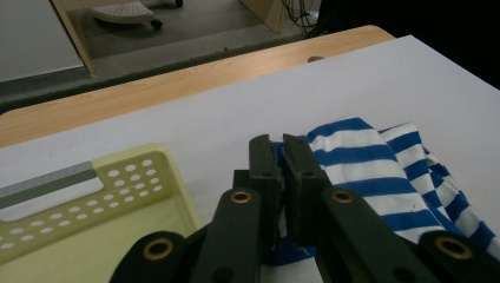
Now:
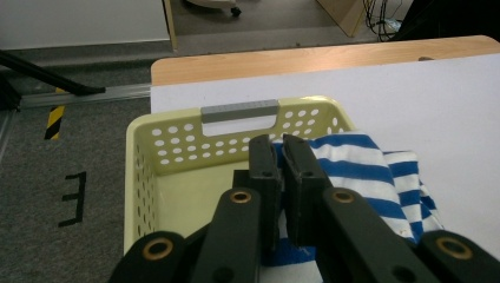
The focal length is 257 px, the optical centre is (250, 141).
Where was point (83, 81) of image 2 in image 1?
out of view
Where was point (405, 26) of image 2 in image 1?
[321, 17]
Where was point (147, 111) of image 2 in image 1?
hidden
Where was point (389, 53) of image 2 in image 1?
[278, 58]
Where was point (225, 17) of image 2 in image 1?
[147, 30]
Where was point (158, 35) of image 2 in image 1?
[69, 63]
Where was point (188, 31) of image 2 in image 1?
[106, 52]
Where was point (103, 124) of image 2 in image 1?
hidden
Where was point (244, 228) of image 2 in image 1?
on the gripper
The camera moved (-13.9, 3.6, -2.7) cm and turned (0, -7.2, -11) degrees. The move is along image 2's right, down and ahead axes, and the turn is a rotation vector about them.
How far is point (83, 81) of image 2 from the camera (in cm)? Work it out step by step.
In image 1: out of view, so can't triangulate
Estimated depth ≈ 120.8 cm
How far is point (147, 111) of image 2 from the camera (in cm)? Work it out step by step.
In image 1: hidden, so can't triangulate
Estimated depth ≈ 114.3 cm
